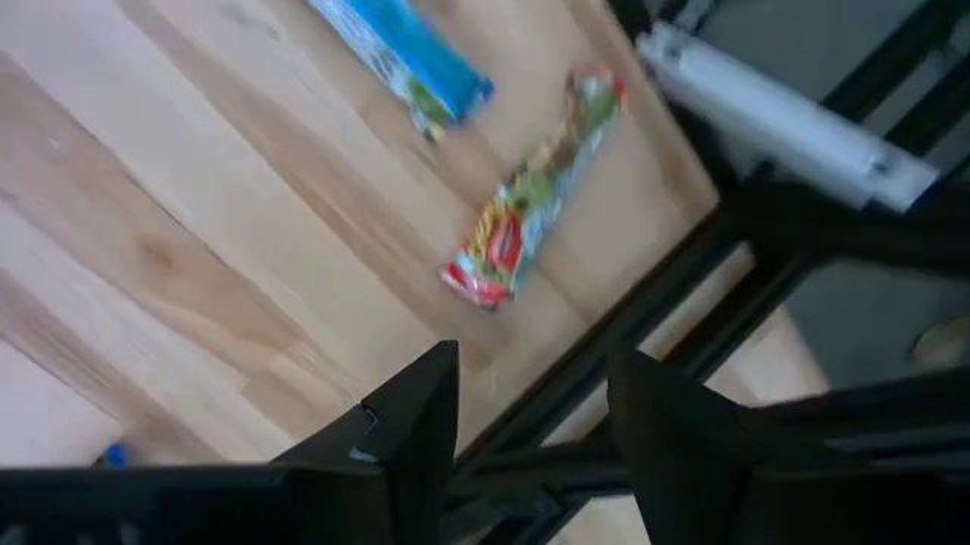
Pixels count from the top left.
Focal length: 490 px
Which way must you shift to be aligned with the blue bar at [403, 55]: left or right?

left

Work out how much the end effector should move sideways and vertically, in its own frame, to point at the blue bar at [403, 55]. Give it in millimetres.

left by 47 millimetres and up by 73 millimetres

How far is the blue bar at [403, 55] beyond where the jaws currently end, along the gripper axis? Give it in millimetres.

132 millimetres

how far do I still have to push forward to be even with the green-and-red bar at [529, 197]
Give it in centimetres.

14.9 centimetres

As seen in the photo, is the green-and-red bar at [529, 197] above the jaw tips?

yes

